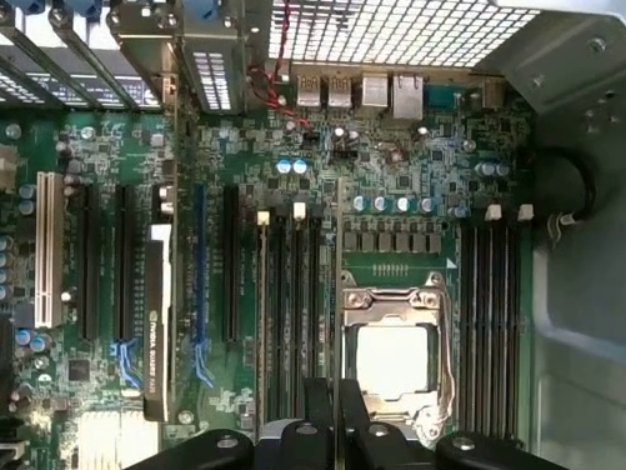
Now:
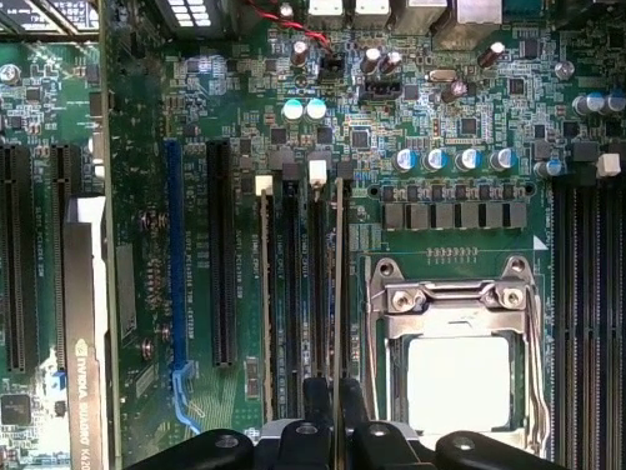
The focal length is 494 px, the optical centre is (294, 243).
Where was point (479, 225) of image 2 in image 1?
[409, 250]
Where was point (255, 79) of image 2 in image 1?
[258, 143]
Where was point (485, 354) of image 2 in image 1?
[411, 338]
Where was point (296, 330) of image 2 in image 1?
[281, 319]
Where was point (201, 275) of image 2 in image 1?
[216, 278]
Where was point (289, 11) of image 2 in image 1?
[283, 101]
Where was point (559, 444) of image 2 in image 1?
[461, 404]
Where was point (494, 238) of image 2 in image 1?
[419, 259]
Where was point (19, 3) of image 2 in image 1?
[97, 84]
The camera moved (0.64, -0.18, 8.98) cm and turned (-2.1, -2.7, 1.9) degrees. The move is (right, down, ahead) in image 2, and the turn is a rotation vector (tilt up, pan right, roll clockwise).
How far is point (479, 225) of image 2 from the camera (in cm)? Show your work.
In image 1: (409, 250)
Lens distortion: small
With the camera's turn undone = (409, 250) rotated by (2.1, 2.7, -1.9) degrees = (434, 228)
Parallax in x = 434 - 479 = -45 px
Pixels from centre = 434 - 294 = 140 px
Depth = (focal length · move right - pixels from centre · move ahead) / parallax = (494 · 0.64 - 140 · 8.98) / (-45) = (316.16 - 1257.2) / (-45) = -941.04 / (-45) = 20.9 cm
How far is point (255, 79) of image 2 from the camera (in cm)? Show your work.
In image 1: (258, 143)
Lens distortion: small
With the camera's turn undone = (258, 143) rotated by (2.1, 2.7, -1.9) degrees = (278, 125)
Parallax in y = 125 - 79 = 46 px
Pixels from centre = 125 - 243 = -118 px
Depth = (focal length · move down - pixels from centre · move ahead) / parallax = (494 · (-0.18) - (-118) · 8.98) / 46 = (-88.92 - (-1059.64)) / 46 = 970.72 / 46 = 21.1 cm
